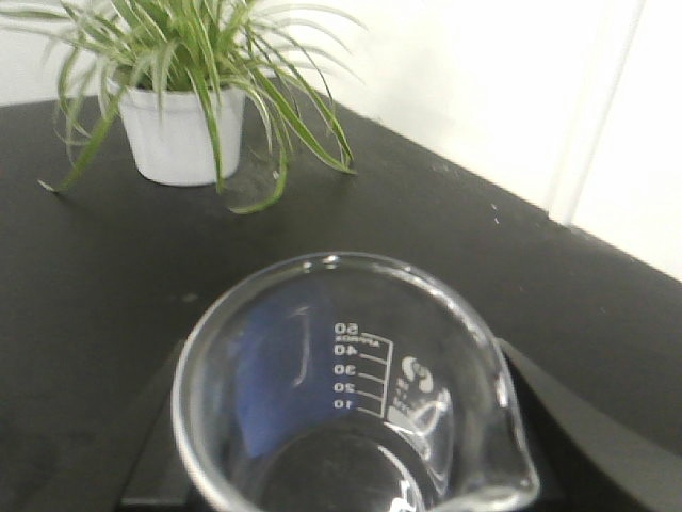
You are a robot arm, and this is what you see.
Pixel [244, 272] — depth? Report lengths in metres. 0.581 meters
Depth reading at pixel [171, 104]? Report lengths in metres. 0.638 meters
how far is pixel [44, 357] from pixel [270, 347] in real life
Report lengths in metres. 0.423 meters
what is distance of pixel [603, 169] to the camera
Report lengths in metres. 0.658 meters
Need the closer of pixel [270, 347] and pixel [391, 233] to the camera. pixel [270, 347]
What distance is pixel [44, 357] from the camera at? Report lengths in metres. 0.459 meters
the camera and pixel [125, 404] more than 0.2 meters apart? (yes/no) yes
